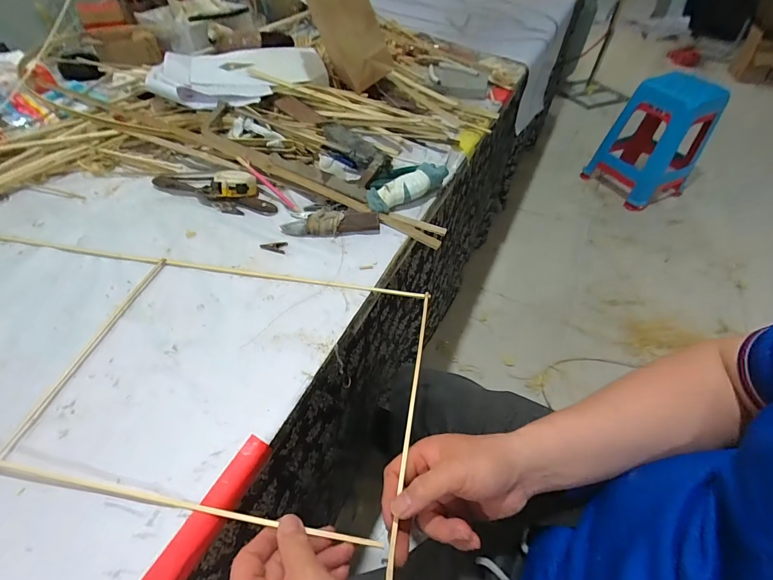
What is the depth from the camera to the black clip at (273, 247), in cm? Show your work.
Edges: (259, 245), (287, 245)
Actual span parallel to the image plane ≈ 4.1 cm
Apparent span = 287 − 259 = 28 px
Focal length ≈ 370 px
Distance = focal length × actual span / apparent span = 370 × 4.1 / 28 = 54.2 cm
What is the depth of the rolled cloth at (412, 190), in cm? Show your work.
Edges: (366, 201), (447, 168)
Actual span parallel to the image plane ≈ 14.4 cm
Apparent span = √((447 − 366)² + (201 − 168)²) = 87 px
Distance = focal length × actual span / apparent span = 370 × 14.4 / 87 = 61.2 cm
